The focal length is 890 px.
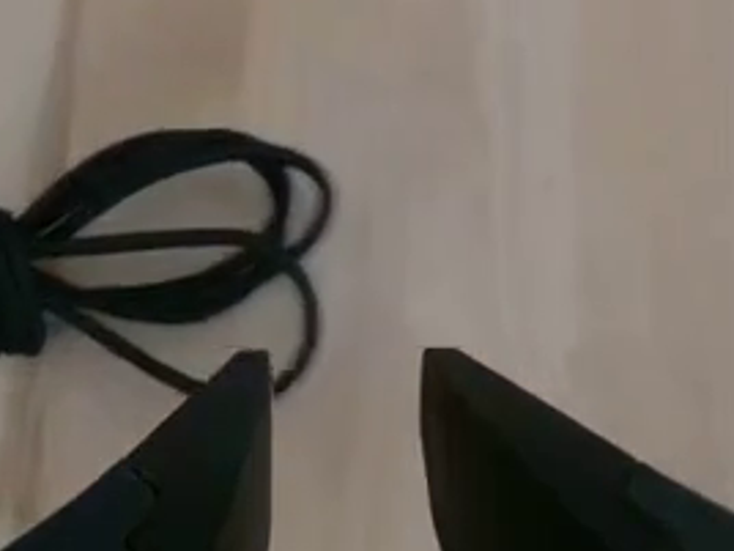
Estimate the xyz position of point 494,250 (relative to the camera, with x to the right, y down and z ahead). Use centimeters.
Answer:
(3.3, -0.7, 24.6)

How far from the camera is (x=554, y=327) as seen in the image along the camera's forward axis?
246mm

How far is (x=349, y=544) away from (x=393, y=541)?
0.011 metres

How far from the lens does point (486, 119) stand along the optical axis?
0.248 metres

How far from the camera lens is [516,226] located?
24.7cm

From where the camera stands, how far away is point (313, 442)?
23.6 cm

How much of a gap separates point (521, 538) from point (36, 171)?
19.4 cm

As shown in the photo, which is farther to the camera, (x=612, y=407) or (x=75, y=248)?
(x=612, y=407)

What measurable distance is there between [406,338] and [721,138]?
0.103m

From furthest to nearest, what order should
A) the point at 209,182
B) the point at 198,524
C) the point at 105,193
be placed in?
the point at 209,182 > the point at 105,193 > the point at 198,524

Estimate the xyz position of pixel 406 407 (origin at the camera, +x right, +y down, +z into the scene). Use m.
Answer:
(0.009, 0.035, 0.240)

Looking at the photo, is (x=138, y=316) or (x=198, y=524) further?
(x=138, y=316)

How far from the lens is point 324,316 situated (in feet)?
0.785

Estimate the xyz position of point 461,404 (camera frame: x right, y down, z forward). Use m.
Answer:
(0.009, 0.013, 0.090)

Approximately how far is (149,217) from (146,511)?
0.179 meters

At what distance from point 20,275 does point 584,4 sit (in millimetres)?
170

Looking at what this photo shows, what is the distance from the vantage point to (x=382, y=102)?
24.5 centimetres

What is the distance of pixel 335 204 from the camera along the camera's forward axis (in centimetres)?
24.2

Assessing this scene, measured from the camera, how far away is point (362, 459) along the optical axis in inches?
9.35

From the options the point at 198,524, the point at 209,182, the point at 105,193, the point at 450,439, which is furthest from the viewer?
the point at 209,182

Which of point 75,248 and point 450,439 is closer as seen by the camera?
point 450,439

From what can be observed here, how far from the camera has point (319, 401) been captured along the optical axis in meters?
0.237

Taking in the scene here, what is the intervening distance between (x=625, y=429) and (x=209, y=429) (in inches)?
7.29
